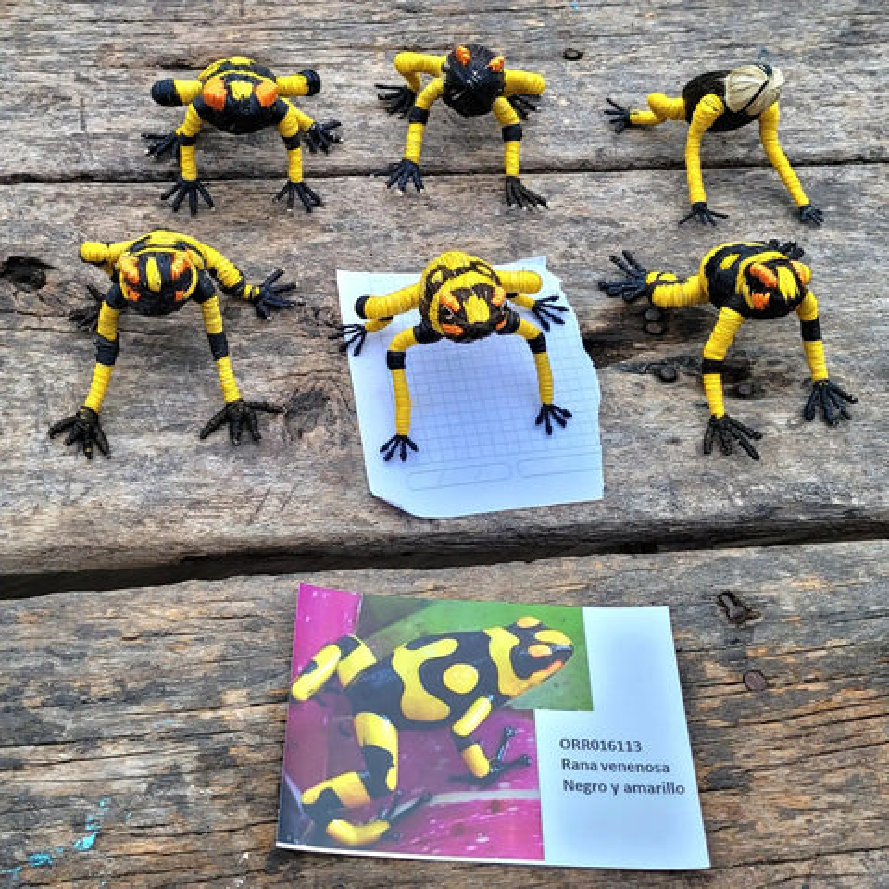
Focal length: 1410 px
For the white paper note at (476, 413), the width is 10 centimetres.
